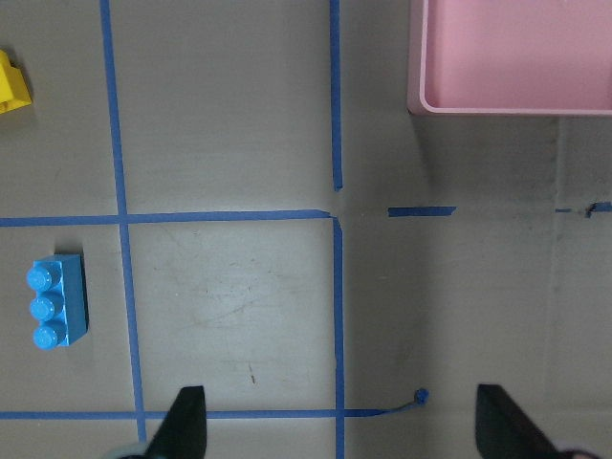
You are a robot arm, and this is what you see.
the blue brick offset from the gripper tips along pointing direction = 31.5cm
the blue brick sideways correction = 28.3cm to the left
